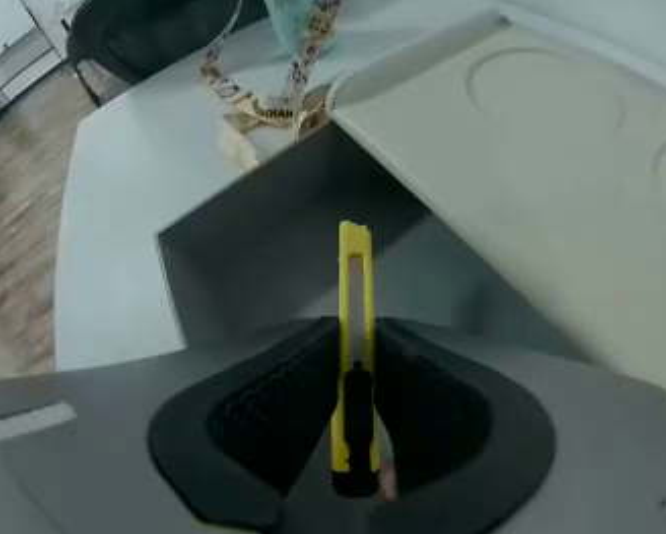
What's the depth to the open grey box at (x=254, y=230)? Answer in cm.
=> 17.4
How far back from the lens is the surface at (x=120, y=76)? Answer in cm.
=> 37.9
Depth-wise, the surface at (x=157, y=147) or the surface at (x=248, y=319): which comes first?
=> surface at (x=248, y=319)
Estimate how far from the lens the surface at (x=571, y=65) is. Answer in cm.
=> 10.5
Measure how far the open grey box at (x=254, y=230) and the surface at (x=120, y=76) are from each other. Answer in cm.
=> 45.8
